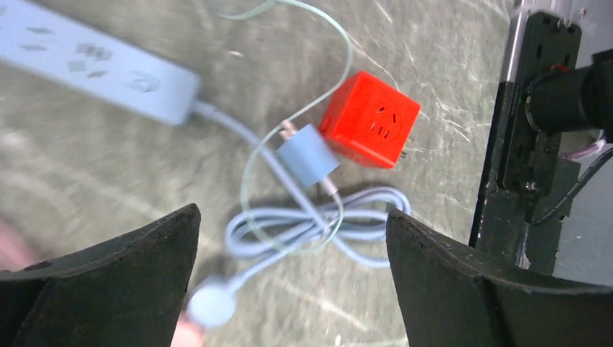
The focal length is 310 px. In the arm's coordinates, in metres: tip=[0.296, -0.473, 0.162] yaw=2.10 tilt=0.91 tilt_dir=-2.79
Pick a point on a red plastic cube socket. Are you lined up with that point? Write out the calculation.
Red plastic cube socket: at (371, 113)
Spot straight below the gripper: (264, 194)
Offset right in the picture ~ 0.075 m
Offset up in the picture ~ 0.066 m
Picture right, in the arm's axes = (cos(yaw), sin(yaw)) = (cos(2.10), sin(2.10)) = (-0.505, 0.863)
Picture up, in the arm's axes = (-sin(yaw), cos(yaw)) = (-0.863, -0.505)
Move = offset right * picture right + offset up * picture up = 0.075 * (-0.505, 0.863) + 0.066 * (-0.863, -0.505) = (-0.095, 0.031) m
New position = tip + move = (0.296, -0.473) + (-0.095, 0.031) = (0.201, -0.442) m
Distance to move = sqrt((-0.095)**2 + 0.031**2) = 0.100 m
Lined up (within 0.02 m)? 0.100 >= 0.02, so no
